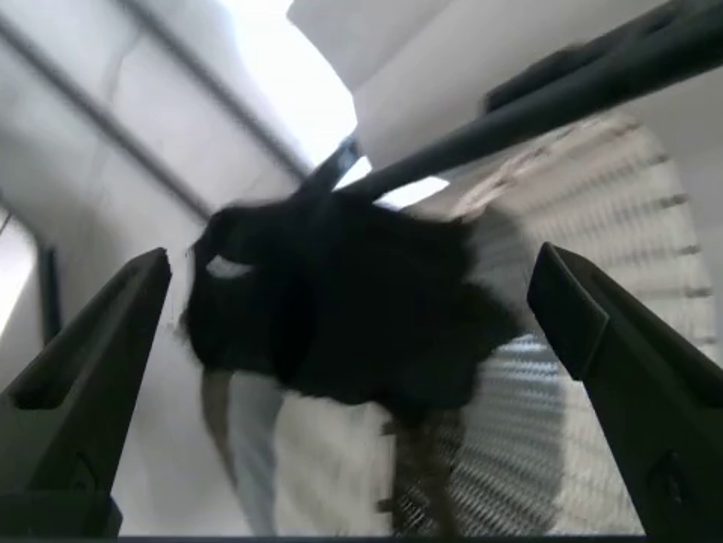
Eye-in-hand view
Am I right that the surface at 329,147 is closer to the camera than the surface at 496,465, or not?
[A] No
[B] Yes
[A] No
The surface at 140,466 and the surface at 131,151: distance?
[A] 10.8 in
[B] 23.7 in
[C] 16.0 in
[C] 16.0 in
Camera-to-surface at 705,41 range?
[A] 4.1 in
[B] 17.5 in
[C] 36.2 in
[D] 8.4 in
[D] 8.4 in
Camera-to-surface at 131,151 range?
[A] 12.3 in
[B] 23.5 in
[B] 23.5 in
